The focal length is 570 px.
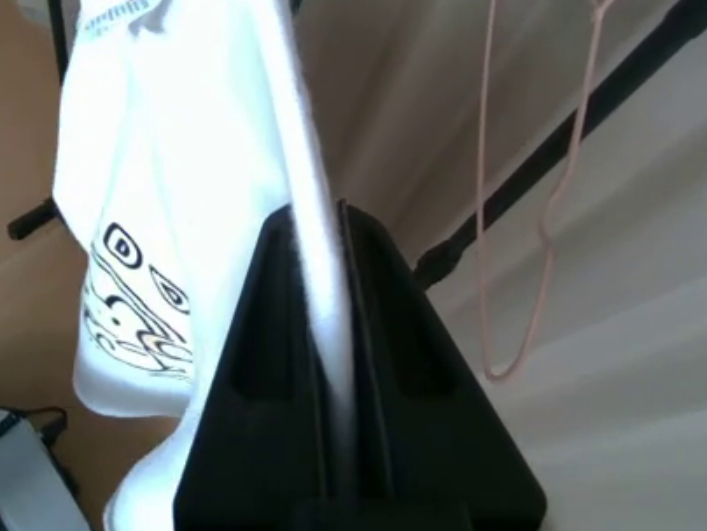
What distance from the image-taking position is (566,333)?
2.982 ft

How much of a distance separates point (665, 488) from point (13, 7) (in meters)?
1.791

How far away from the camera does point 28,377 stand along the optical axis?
1.097 meters

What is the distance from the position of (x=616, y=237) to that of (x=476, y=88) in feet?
0.845

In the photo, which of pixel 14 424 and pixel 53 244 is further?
pixel 53 244

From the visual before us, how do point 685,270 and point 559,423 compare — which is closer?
point 685,270

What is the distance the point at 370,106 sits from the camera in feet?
2.773

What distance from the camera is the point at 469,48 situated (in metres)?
0.699

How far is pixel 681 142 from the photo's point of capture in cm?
63.8

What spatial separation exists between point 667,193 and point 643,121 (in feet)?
0.282

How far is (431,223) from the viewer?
95.6 cm

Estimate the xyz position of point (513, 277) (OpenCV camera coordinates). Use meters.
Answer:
(0.248, 0.018, 0.935)

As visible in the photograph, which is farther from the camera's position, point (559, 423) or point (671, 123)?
point (559, 423)

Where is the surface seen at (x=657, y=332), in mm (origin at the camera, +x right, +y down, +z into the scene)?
(382, 84, 776)

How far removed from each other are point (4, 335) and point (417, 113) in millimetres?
950

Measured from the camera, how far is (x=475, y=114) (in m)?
0.793

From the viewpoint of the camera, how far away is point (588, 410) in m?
0.947

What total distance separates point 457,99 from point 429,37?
108 millimetres

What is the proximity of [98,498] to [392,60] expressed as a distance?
98.4 cm

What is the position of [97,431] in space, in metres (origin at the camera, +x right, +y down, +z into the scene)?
(-0.534, 0.348, 1.129)

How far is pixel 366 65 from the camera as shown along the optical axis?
0.829 metres
